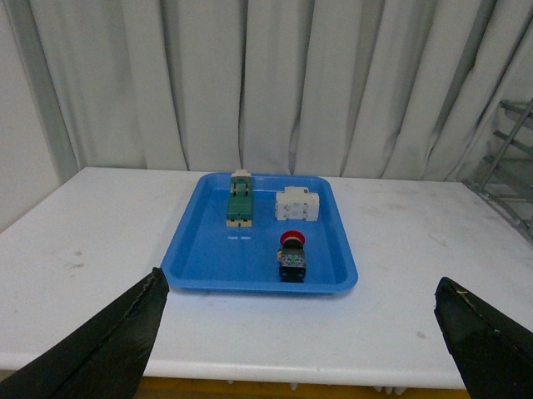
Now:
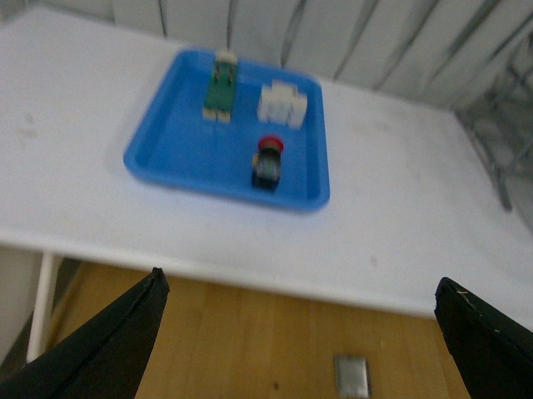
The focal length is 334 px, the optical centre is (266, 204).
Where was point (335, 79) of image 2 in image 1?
[340, 175]
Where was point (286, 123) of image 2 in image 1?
[303, 218]
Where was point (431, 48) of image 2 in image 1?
[418, 131]
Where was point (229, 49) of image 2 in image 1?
[243, 169]
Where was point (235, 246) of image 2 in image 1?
[273, 340]
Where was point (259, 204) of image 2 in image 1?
[290, 296]
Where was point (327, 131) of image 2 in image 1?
[343, 219]
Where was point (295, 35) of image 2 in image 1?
[296, 146]
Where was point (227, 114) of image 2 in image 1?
[248, 220]
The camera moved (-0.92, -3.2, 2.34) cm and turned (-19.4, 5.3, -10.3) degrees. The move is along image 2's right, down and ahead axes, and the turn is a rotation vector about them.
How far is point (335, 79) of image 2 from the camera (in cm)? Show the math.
Same point in image 1: (340, 175)
Lens distortion: small
With the camera's turn undone = (340, 175) rotated by (19.4, -5.3, 10.3) degrees = (328, 68)
Parallax in y = 68 - 79 = -11 px
Pixels from centre = 68 - 204 = -136 px
Depth = (focal length * move down - pixels from centre * move ahead) / parallax = (334 * (-3.2) - (-136) * 2.34) / (-11) = (-1068.8 - (-318.24)) / (-11) = -750.56 / (-11) = 68.2 cm
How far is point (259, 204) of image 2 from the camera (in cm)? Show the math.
Same point in image 1: (290, 296)
Lens distortion: small
With the camera's turn undone = (290, 296) rotated by (19.4, -5.3, 10.3) degrees = (252, 181)
Parallax in y = 181 - 204 = -23 px
Pixels from centre = 181 - 204 = -23 px
Depth = (focal length * move down - pixels from centre * move ahead) / parallax = (334 * (-3.2) - (-23) * 2.34) / (-23) = (-1068.8 - (-53.82)) / (-23) = -1014.98 / (-23) = 44.1 cm
